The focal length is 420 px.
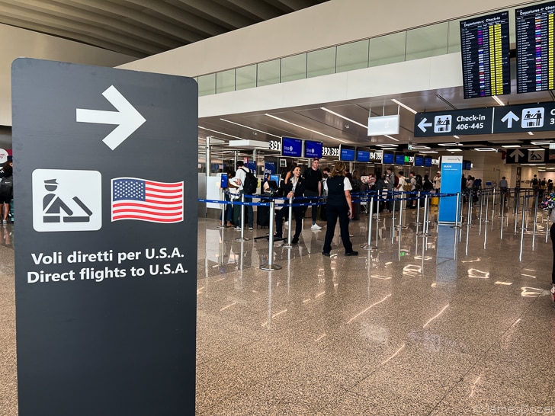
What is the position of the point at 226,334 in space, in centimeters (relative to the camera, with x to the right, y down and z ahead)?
(-47, 116, 386)

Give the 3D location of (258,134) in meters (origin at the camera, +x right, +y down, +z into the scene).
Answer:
(-0.88, -3.48, 19.95)

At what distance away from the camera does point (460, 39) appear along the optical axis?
27.5 ft

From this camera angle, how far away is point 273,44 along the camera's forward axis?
527 inches

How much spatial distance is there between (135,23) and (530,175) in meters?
39.9

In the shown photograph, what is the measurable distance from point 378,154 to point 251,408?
20437mm

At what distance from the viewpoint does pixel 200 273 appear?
20.5 ft

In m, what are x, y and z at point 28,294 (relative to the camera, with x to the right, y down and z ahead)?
(-1.03, 0.36, 1.75)

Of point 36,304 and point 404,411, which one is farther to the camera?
point 404,411

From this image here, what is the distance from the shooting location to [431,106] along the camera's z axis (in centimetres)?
1194

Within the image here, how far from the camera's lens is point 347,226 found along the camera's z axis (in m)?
7.86

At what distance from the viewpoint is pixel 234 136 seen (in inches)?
840

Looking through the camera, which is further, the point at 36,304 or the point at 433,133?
the point at 433,133

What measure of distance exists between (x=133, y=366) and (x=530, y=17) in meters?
8.43

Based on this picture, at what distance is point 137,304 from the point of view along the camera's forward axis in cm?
195

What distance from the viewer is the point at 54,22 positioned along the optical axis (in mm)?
19656

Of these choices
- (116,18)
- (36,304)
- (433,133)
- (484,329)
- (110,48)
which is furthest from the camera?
(110,48)

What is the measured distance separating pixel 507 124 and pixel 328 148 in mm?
12368

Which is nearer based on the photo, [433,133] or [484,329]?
[484,329]

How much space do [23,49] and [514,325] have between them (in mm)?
24455

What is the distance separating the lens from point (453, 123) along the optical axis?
9.41 metres

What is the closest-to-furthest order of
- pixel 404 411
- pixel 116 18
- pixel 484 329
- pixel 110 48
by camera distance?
1. pixel 404 411
2. pixel 484 329
3. pixel 116 18
4. pixel 110 48

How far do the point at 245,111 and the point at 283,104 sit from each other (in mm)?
1728
